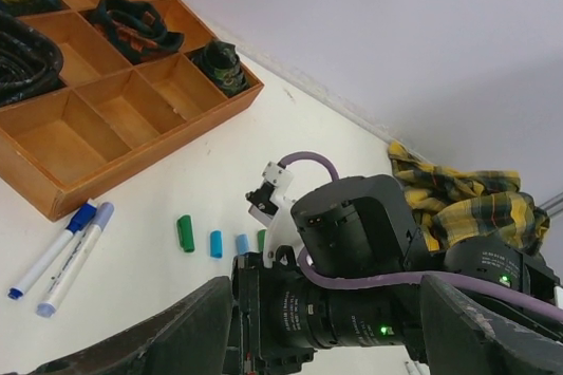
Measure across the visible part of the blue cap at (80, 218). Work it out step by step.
Real size: about 3.2 cm
Edge pixels: (70, 229), (94, 205)
Size in the image = sqrt((94 - 70)^2 + (229 - 205)^2) = 34 px
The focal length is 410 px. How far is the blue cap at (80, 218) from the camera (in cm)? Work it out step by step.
Distance = focal length * real size / size in the image = 410 * 3.2 / 34 = 38.6 cm
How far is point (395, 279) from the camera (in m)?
0.251
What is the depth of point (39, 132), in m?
0.396
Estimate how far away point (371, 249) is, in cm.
25.6
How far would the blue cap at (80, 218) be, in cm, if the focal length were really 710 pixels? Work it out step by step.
Distance = focal length * real size / size in the image = 710 * 3.2 / 34 = 66.8 cm
